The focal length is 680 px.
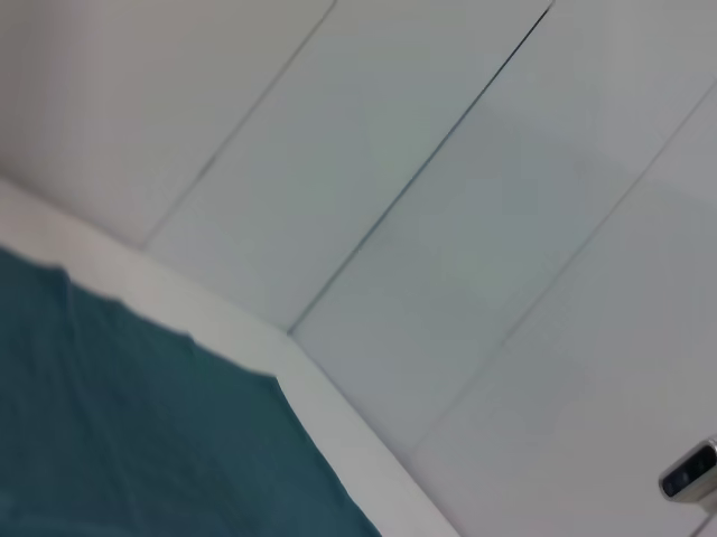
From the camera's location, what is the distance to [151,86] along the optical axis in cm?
98.3

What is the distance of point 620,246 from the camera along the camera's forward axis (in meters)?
1.042

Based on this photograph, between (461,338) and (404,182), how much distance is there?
34.2 cm

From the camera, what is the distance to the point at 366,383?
1225mm

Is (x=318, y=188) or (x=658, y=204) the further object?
(x=318, y=188)

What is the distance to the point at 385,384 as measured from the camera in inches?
47.27

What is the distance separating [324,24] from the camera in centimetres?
107.6

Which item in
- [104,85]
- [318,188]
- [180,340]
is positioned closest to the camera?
[180,340]

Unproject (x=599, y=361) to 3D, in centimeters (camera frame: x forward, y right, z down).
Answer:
(100.0, 36.1, 12.9)

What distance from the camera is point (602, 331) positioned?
1.014 meters

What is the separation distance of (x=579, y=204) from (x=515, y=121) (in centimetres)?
21.3

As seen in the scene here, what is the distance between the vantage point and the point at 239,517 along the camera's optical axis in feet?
1.818

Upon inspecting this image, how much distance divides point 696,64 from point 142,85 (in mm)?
830

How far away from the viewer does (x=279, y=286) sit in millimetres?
1292

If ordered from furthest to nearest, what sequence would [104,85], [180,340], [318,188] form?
1. [318,188]
2. [104,85]
3. [180,340]

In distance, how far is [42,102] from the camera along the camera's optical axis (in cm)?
91.8

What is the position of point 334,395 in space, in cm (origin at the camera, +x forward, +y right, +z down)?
(118.6, -3.0, 21.3)

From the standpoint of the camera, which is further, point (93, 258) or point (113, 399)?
point (93, 258)

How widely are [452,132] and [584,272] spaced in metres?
0.396

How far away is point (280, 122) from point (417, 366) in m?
0.473

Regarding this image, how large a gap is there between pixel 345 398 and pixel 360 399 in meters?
0.030

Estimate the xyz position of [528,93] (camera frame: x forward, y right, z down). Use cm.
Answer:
(122.5, 31.5, -32.2)

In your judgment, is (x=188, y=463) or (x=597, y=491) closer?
(x=188, y=463)
